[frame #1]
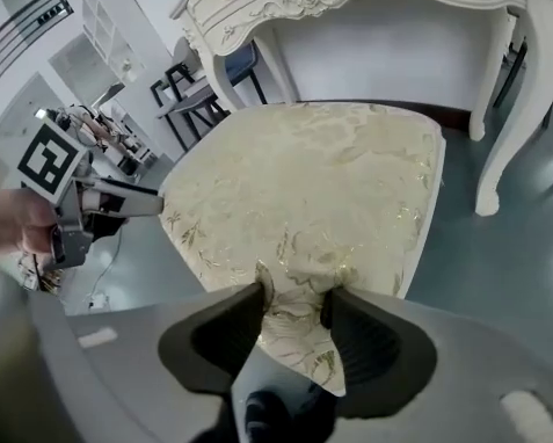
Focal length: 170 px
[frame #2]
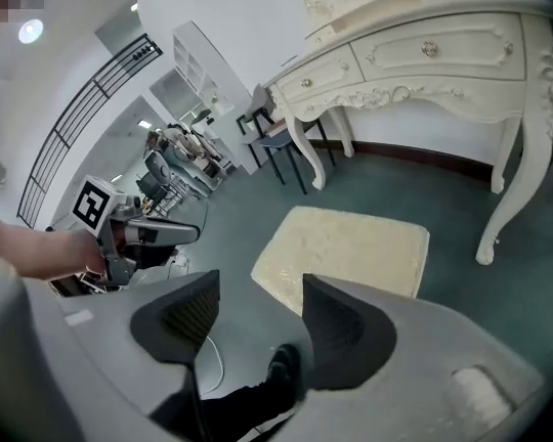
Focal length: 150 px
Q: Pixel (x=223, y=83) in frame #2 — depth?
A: Around 115.6 cm.
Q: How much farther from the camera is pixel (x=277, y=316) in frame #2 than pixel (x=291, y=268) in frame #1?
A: 59.5 cm.
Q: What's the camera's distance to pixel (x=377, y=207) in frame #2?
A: Around 75.2 cm.
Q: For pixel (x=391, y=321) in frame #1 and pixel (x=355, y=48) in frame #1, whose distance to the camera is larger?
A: Pixel (x=355, y=48) in frame #1.
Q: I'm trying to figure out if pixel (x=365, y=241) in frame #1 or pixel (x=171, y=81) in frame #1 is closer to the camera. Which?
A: Pixel (x=365, y=241) in frame #1.
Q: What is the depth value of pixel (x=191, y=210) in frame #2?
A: Around 216.5 cm.
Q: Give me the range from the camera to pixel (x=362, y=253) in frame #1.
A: Around 11.0 cm.
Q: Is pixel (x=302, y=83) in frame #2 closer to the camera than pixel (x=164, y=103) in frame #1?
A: Yes.
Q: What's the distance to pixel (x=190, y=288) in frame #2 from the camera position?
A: Around 6.8 cm.
